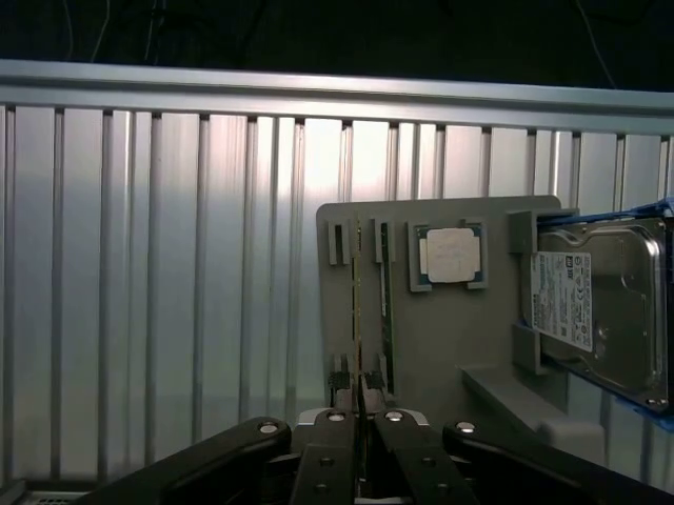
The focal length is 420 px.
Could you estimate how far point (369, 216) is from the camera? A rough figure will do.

Approx. 34 centimeters

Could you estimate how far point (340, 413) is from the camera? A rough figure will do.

Approx. 11 centimeters

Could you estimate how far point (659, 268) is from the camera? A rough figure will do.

Approx. 20 centimeters

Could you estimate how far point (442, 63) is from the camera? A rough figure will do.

Approx. 117 centimeters

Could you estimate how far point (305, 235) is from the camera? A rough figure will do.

Approx. 35 centimeters

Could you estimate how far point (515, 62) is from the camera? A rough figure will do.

Approx. 119 centimeters

